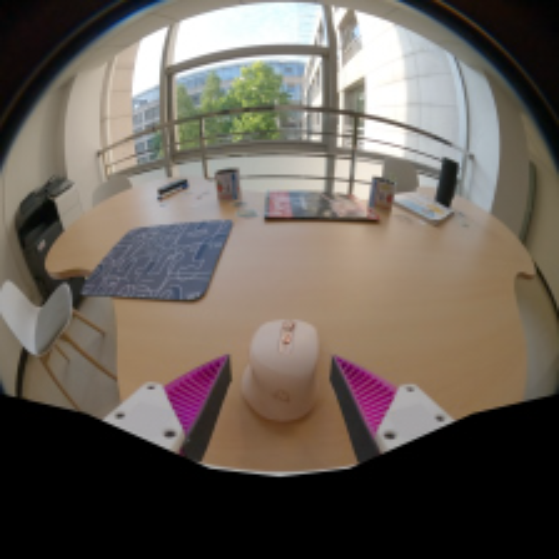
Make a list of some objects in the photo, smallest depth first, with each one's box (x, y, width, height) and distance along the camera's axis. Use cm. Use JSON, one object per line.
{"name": "beige computer mouse", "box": [242, 319, 77, 103], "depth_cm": 16.4}
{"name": "dark blue mouse pad", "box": [82, 220, 150, 82], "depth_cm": 35.7}
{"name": "small card box", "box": [369, 177, 25, 33], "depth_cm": 51.1}
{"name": "colorful board game box", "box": [265, 190, 114, 32], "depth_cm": 54.0}
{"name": "small card box", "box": [215, 170, 27, 30], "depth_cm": 55.1}
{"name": "white booklet", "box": [394, 192, 60, 33], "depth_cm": 55.8}
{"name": "black rectangular speaker", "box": [434, 157, 25, 50], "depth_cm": 57.7}
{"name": "white chair", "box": [92, 175, 40, 32], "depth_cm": 113.8}
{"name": "white chair", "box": [382, 157, 37, 35], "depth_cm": 127.0}
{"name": "metal railing", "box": [97, 105, 375, 90], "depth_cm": 155.0}
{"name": "green tree", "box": [177, 85, 23, 65], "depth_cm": 155.9}
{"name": "green tree", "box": [147, 130, 15, 30], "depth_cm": 158.5}

